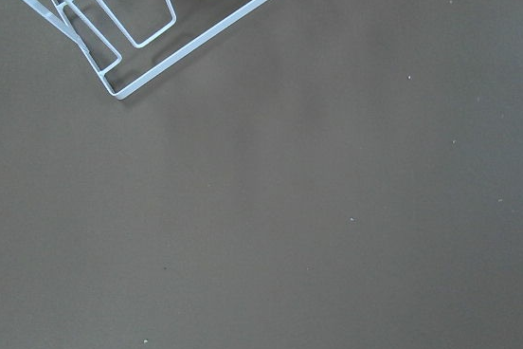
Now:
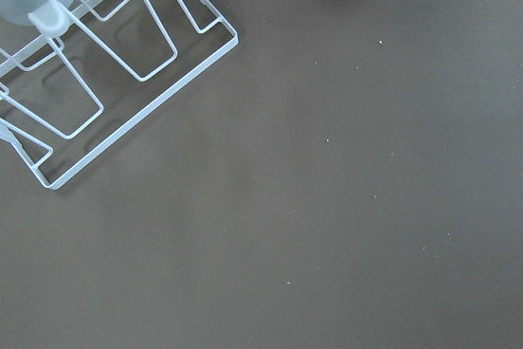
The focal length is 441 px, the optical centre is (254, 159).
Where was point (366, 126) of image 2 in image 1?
[452, 66]
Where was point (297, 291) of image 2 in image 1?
[359, 228]
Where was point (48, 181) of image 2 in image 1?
[114, 90]
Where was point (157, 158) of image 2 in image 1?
[226, 78]
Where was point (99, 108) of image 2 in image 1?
[172, 18]
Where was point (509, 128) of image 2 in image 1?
out of view
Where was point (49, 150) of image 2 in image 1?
[118, 57]
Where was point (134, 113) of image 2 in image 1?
[206, 28]
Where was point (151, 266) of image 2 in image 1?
[211, 186]
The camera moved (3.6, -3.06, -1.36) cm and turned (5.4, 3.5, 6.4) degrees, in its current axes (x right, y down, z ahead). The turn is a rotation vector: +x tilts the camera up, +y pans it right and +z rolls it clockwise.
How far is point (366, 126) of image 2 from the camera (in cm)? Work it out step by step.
In image 1: (452, 66)
Lens distortion: small
With the camera's turn undone = (452, 66) rotated by (-5.4, -3.5, -6.4) degrees = (409, 91)
Disparity in x = 409 − 366 = 43 px
Pixels from centre = 409 − 254 = 155 px
Depth = (focal length × move right − pixels from centre × move ahead) ÷ disparity = (441 × 3.6 − 155 × (-1.36)) ÷ 43 = (1587.6 − (-210.8)) ÷ 43 = 1798.4 ÷ 43 = 41.8 cm
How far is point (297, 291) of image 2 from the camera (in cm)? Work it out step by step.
In image 1: (359, 228)
Lens distortion: small
With the camera's turn undone = (359, 228) rotated by (-5.4, -3.5, -6.4) degrees = (342, 259)
Disparity in x = 342 − 297 = 45 px
Pixels from centre = 342 − 254 = 88 px
Depth = (focal length × move right − pixels from centre × move ahead) ÷ disparity = (441 × 3.6 − 88 × (-1.36)) ÷ 45 = (1587.6 − (-119.68)) ÷ 45 = 1707.28 ÷ 45 = 37.9 cm
